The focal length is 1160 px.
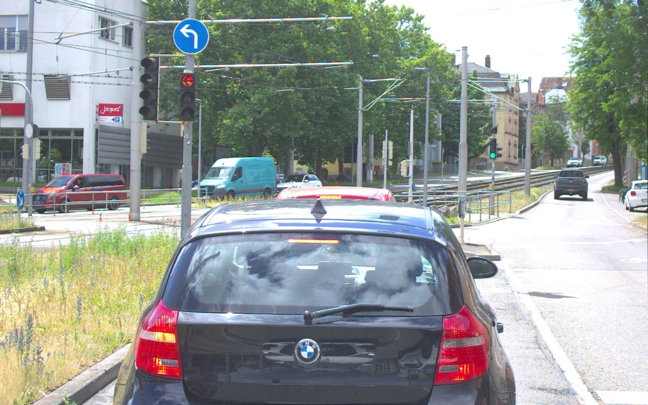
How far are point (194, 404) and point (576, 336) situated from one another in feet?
25.8

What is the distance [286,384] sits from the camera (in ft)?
14.3

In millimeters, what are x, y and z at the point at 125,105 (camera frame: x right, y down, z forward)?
(-11704, -5501, 68822)

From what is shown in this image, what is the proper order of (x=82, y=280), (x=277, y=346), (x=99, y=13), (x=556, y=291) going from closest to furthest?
(x=277, y=346) → (x=82, y=280) → (x=556, y=291) → (x=99, y=13)

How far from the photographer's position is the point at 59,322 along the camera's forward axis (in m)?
10.5

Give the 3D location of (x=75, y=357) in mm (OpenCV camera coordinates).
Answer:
(-1834, 1177, 8614)

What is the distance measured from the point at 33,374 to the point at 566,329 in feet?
21.4

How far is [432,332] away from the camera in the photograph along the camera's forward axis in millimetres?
4465

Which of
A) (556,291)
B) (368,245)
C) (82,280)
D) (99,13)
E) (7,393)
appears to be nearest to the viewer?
(368,245)

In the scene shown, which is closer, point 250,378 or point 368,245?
point 250,378

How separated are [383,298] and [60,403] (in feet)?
10.5

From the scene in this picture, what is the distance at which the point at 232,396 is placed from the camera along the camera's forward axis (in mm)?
4426

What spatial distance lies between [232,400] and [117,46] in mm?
67604

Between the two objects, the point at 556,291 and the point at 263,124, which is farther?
the point at 263,124

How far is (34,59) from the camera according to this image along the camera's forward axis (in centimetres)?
6964

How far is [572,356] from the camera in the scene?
34.3 feet

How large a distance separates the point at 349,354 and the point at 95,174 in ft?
176

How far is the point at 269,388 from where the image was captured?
436cm

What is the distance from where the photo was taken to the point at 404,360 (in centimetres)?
452

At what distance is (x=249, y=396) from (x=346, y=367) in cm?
38

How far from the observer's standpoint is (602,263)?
71.5ft

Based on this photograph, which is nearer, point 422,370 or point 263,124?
point 422,370

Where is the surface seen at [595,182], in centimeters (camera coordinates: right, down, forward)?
(1631, -94, 6889)
